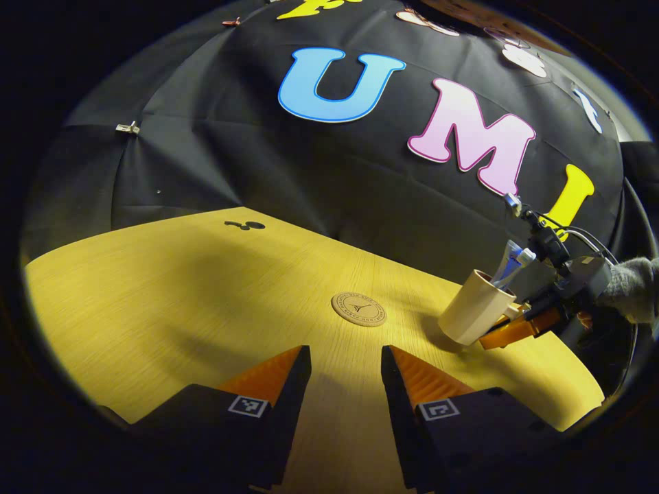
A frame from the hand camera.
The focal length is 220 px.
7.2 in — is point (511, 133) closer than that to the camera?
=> no
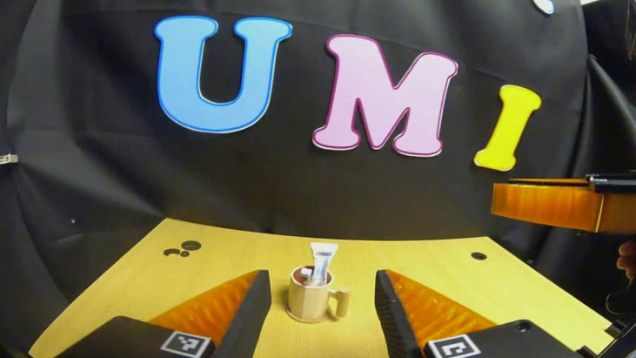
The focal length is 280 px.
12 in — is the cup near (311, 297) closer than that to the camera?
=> no
